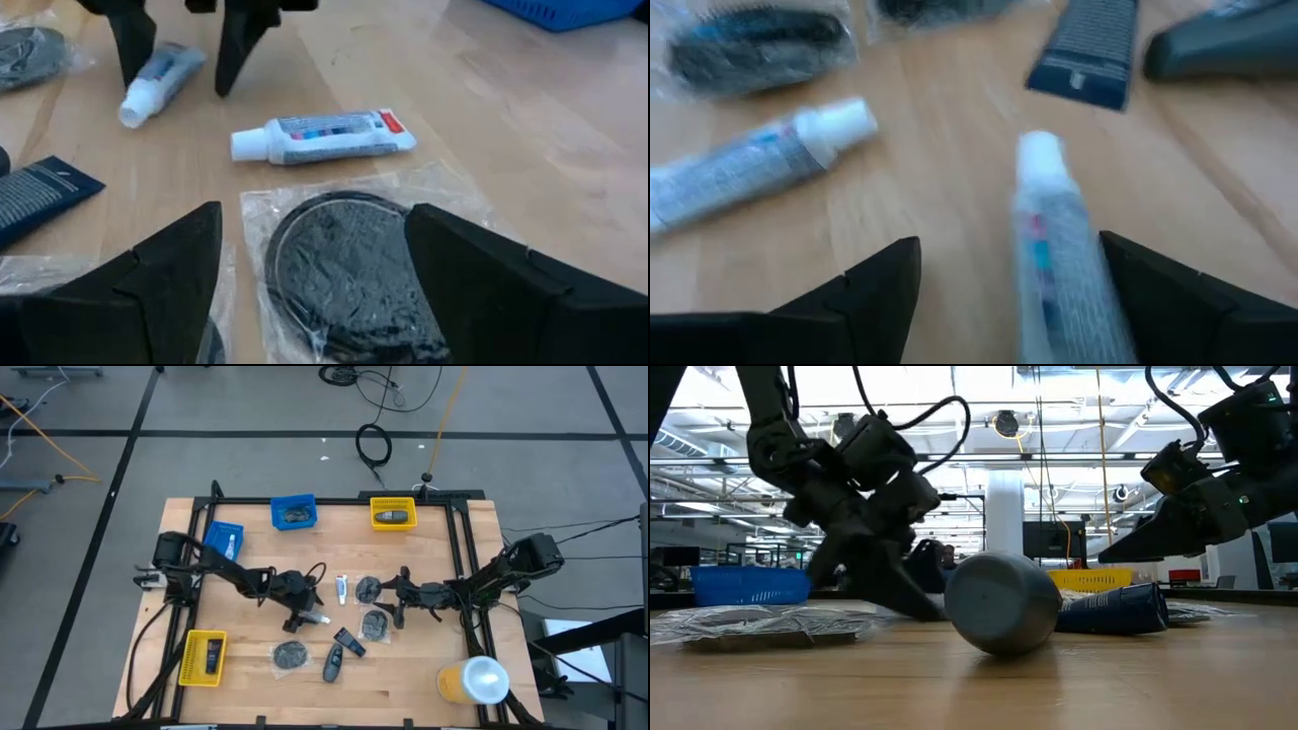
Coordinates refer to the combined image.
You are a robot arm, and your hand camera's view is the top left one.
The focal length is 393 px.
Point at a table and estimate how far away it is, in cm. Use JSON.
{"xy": [466, 123], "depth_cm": 24.3}
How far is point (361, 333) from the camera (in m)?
0.144
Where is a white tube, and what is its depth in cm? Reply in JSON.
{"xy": [158, 78], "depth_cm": 25.2}
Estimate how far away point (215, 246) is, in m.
0.097
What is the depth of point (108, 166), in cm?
21.9
